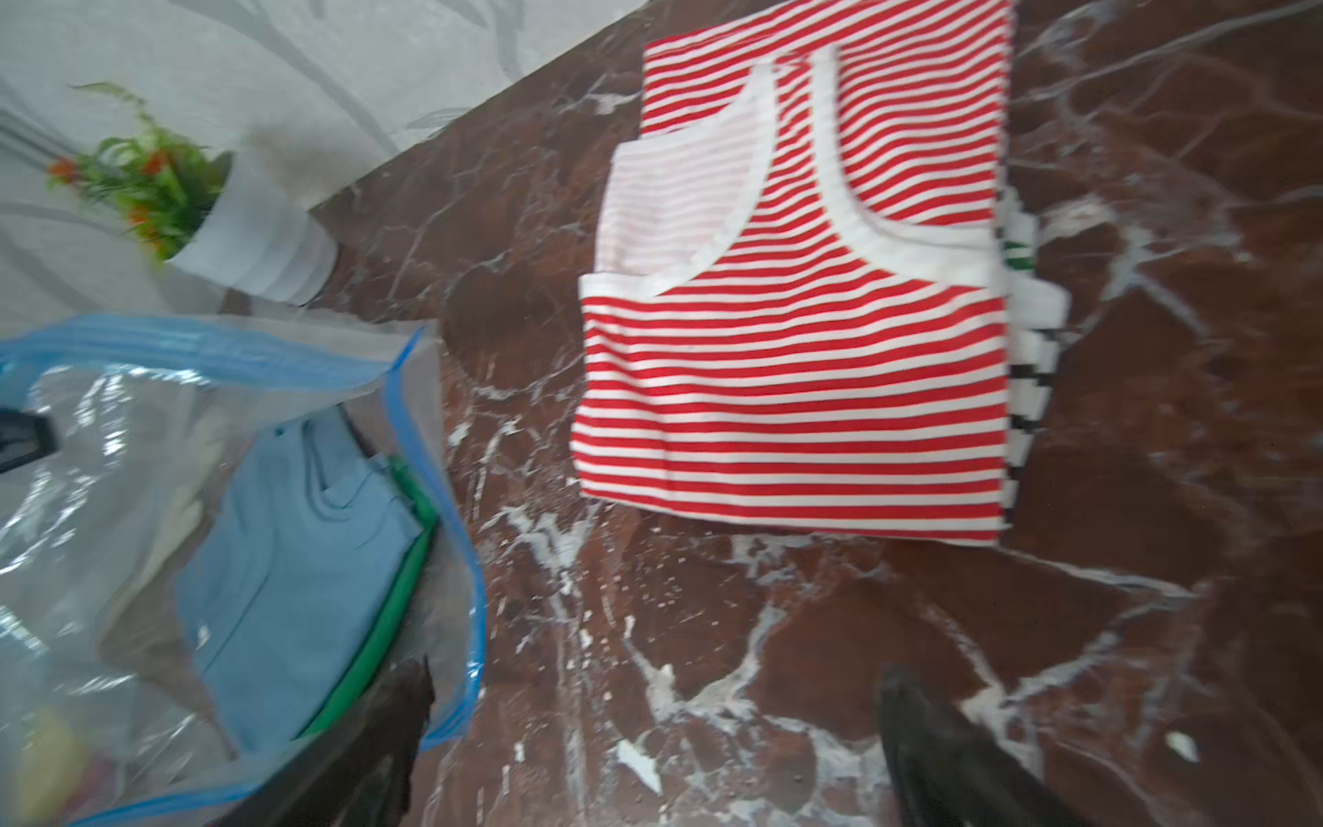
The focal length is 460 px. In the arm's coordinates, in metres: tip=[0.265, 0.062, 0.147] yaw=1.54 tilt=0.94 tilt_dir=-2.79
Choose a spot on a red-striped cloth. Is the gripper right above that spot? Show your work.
Red-striped cloth: pixel (796, 391)
Where the gripper would land: (788, 649)
Gap right in the image ≈ 0.021 m
Gap up in the image ≈ 0.103 m
Image right, in the arm's axes = (cos(yaw), sin(yaw)) = (cos(1.54), sin(1.54)) = (0.031, 1.000)
Image up, in the arm's axes = (-sin(yaw), cos(yaw)) = (-1.000, 0.031)
Move = gap right × image right + gap up × image up = 0.021 × (0.031, 1.000) + 0.103 × (-1.000, 0.031) = (-0.102, 0.024) m
Target = tip + move = (0.265, 0.062) + (-0.102, 0.024) = (0.163, 0.086) m
Length of the move = √((-0.102)² + 0.024²) = 0.105 m
Lined up (within 0.02 m)? 0.105 ≥ 0.02, so no
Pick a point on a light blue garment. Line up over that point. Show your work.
Light blue garment: pixel (282, 584)
Where the gripper would land: (788, 649)
Gap right in the image ≈ -0.379 m
Gap up in the image ≈ 0.031 m
Image right, in the arm's axes = (cos(yaw), sin(yaw)) = (cos(1.54), sin(1.54)) = (0.031, 1.000)
Image up, in the arm's axes = (-sin(yaw), cos(yaw)) = (-1.000, 0.031)
Move = gap right × image right + gap up × image up = -0.379 × (0.031, 1.000) + 0.031 × (-1.000, 0.031) = (-0.043, -0.378) m
Target = tip + move = (0.265, 0.062) + (-0.043, -0.378) = (0.222, -0.316) m
Length of the move = √((-0.043)² + (-0.378)²) = 0.380 m
Lined up before the move (within 0.02 m)? 0.380 ≥ 0.02, so no
